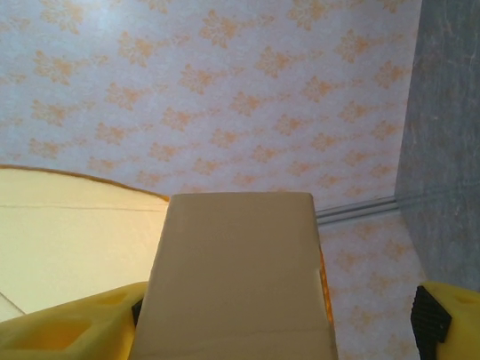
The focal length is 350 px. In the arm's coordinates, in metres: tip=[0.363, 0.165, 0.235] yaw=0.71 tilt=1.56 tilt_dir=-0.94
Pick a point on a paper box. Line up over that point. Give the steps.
Paper box: pixel (236, 284)
Going straight down, the gripper lands: right of the picture
Gap right in the picture ≈ -0.014 m
Gap up in the picture ≈ 0.010 m
Picture right, in the arm's axes = (cos(yaw), sin(yaw)) = (cos(0.71), sin(0.71)) = (0.758, 0.652)
Picture up, in the arm's axes = (-sin(yaw), cos(yaw)) = (-0.652, 0.758)
Move = gap right · picture right + gap up · picture up = -0.014 · (0.758, 0.652) + 0.010 · (-0.652, 0.758) = (-0.017, -0.002) m
Target = tip + move = (0.363, 0.165) + (-0.017, -0.002) = (0.346, 0.163) m
Distance to move = √((-0.017)² + (-0.002)²) = 0.017 m
Lined up to begin with (within 0.02 m)? 0.017 < 0.02, so yes
